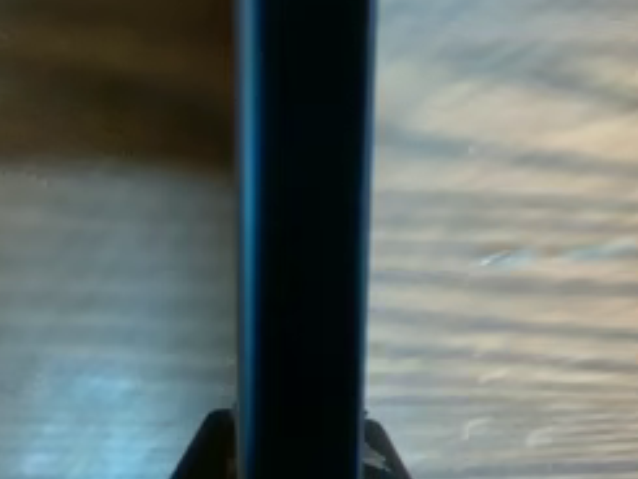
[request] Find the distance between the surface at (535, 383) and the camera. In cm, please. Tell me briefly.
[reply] Approximately 15.1 cm.
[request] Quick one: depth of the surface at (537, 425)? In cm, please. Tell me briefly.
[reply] Approximately 15.4 cm.
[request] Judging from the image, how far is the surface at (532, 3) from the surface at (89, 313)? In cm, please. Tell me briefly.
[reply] I get 8.3 cm.
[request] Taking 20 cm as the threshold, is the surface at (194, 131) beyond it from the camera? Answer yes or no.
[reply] No
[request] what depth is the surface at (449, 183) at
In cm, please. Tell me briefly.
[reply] Looks like 13.5 cm.
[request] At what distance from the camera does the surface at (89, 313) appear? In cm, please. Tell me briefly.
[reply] Around 13.1 cm.
